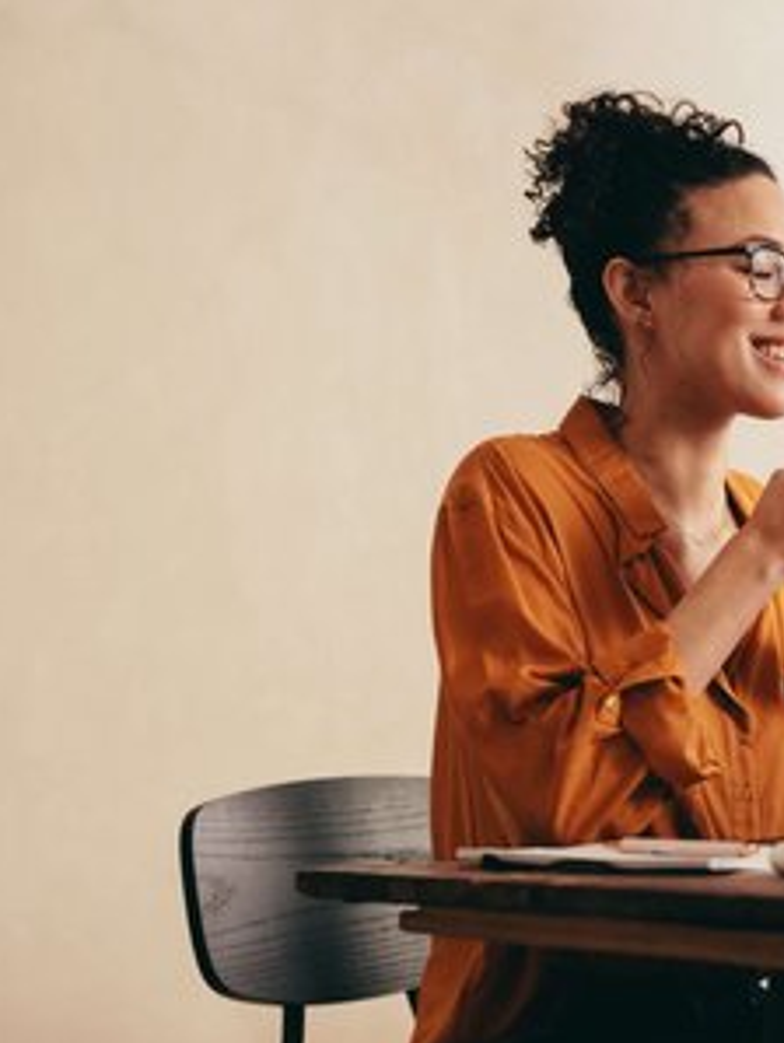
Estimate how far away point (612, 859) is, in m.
1.289
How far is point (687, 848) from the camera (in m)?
1.350
